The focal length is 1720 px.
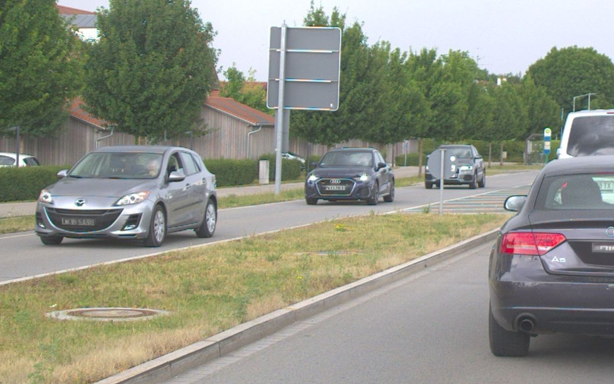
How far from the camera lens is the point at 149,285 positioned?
1677 centimetres

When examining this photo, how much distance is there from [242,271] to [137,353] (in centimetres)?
754

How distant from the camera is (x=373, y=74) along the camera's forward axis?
7124 centimetres

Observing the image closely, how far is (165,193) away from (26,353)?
43.7 feet

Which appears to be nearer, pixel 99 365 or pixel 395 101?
pixel 99 365

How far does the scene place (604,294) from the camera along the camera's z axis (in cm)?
1075

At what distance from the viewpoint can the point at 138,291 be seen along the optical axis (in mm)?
16320

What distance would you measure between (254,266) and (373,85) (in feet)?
168

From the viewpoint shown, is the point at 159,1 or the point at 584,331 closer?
the point at 584,331

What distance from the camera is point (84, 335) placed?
12.6m

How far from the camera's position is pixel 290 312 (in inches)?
556

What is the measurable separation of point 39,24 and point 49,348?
2529 cm

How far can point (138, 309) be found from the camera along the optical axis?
597 inches

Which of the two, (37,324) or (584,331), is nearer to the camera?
(584,331)

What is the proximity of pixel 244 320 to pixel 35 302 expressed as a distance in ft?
9.68

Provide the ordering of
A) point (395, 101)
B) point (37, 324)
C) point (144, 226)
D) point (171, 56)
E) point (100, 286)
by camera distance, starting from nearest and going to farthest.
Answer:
1. point (37, 324)
2. point (100, 286)
3. point (144, 226)
4. point (171, 56)
5. point (395, 101)

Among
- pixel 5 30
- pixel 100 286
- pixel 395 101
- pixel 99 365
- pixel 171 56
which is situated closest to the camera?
pixel 99 365

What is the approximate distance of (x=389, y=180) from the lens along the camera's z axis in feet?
141

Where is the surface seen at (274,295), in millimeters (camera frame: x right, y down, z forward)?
(-290, 930, 15611)

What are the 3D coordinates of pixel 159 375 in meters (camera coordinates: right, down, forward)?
(-0.89, 1.09, 10.38)

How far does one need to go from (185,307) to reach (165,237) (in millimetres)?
9635

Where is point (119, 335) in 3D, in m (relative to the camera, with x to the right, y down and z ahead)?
(-1.36, 1.04, 12.55)

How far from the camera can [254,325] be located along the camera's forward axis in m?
13.1
